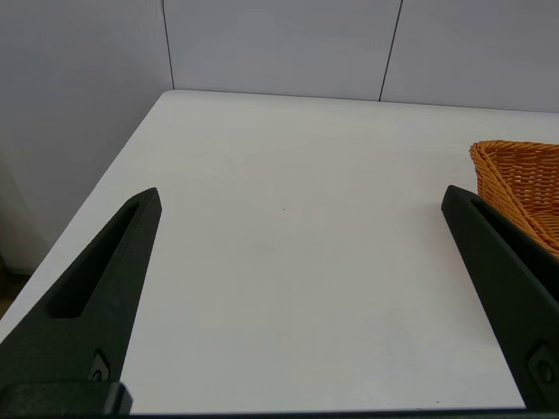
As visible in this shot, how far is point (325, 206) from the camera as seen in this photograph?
457 millimetres

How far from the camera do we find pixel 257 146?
21.63 inches

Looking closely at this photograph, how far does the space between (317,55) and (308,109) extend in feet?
0.305

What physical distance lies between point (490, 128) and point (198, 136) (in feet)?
1.638

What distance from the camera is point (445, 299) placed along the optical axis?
35.8 cm

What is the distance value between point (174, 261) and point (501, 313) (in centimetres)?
32.4

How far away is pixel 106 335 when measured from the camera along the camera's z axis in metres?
0.078

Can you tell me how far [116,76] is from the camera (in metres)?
0.687

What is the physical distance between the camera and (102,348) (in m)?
0.076

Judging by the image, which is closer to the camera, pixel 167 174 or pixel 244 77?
pixel 167 174

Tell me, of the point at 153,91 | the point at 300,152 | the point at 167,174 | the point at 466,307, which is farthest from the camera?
the point at 153,91

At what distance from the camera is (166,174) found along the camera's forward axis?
0.482 meters

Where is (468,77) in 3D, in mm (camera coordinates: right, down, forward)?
(342, -239, 680)

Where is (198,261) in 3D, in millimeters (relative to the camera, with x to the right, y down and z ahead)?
(-81, 51, 375)

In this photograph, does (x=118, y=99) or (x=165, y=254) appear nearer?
(x=165, y=254)

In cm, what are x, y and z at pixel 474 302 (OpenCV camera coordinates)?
(18.8, 8.9, 35.8)

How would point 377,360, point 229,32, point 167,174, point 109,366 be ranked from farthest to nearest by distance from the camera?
point 229,32, point 167,174, point 377,360, point 109,366

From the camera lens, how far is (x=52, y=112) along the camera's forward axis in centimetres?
74.0

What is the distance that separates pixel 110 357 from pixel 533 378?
9.1 centimetres

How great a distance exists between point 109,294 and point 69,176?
0.890 metres

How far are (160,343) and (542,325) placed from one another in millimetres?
287

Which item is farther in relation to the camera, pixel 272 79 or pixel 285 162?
pixel 272 79

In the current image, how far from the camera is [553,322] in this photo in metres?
0.073
